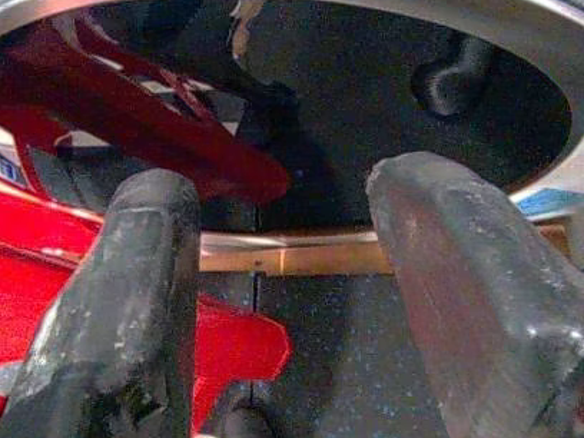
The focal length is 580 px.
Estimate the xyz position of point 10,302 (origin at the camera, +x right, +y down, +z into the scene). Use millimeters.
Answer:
(-176, 52, 346)

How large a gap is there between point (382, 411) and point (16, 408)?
0.612m

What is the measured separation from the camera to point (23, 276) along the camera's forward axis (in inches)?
14.09

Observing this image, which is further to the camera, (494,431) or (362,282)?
(362,282)

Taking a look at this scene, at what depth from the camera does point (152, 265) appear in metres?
0.064

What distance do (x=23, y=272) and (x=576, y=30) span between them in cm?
33.7

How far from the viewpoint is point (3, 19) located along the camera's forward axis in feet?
0.842

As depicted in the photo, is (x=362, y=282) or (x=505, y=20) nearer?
(x=505, y=20)

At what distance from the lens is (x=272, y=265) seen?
2.448ft

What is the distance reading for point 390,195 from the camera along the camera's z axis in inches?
3.69

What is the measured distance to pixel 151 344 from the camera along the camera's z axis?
2.27 inches

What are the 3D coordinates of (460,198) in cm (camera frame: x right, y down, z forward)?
(2.1, -0.3, 7.5)

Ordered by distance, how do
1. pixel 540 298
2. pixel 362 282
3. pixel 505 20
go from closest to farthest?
pixel 540 298 < pixel 505 20 < pixel 362 282

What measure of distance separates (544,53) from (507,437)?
0.802ft

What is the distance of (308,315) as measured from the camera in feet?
2.244

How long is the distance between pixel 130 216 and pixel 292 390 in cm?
63.9

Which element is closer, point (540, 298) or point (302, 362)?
point (540, 298)

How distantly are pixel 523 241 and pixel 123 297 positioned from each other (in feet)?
0.148

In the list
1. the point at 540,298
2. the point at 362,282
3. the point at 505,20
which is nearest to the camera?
the point at 540,298

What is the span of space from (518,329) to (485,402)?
0.012 m

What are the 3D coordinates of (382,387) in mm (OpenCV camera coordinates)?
(95, 178, 632)

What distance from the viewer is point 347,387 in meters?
0.649

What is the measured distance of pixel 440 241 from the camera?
74 mm
